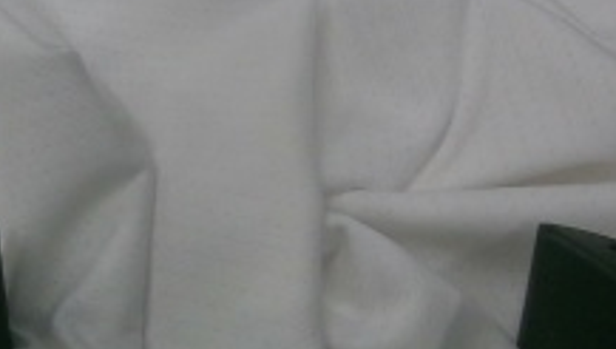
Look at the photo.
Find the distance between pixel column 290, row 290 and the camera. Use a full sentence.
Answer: The image puts pixel column 290, row 290 at a depth of 8.5 centimetres.
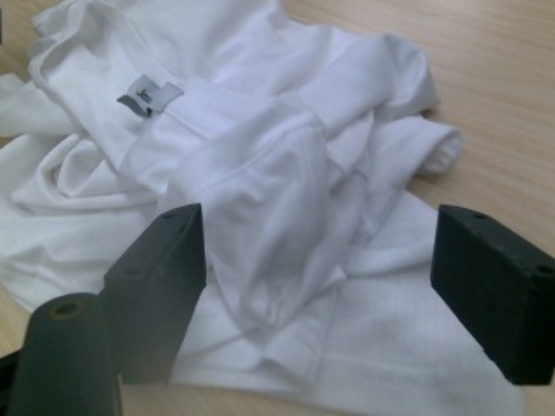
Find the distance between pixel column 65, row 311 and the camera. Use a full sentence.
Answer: The image puts pixel column 65, row 311 at a depth of 6.6 centimetres.
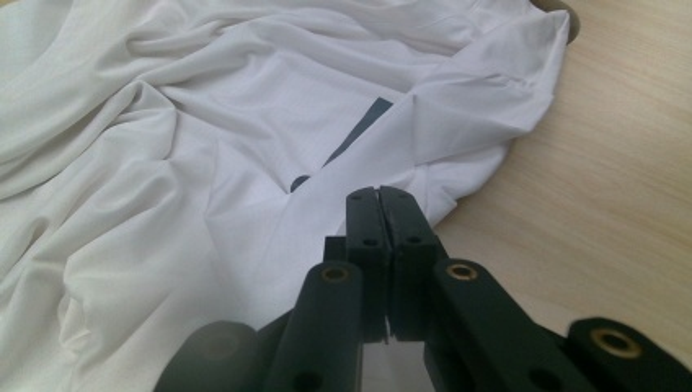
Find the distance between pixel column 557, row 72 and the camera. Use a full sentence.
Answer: The image puts pixel column 557, row 72 at a depth of 17.8 centimetres.
